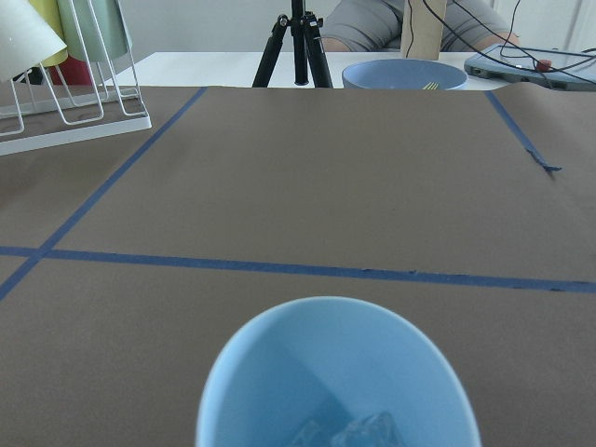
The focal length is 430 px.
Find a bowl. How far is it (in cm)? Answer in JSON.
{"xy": [386, 74], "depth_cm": 75.9}
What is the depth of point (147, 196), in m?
0.382
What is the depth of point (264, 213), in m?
0.353
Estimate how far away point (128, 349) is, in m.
0.242
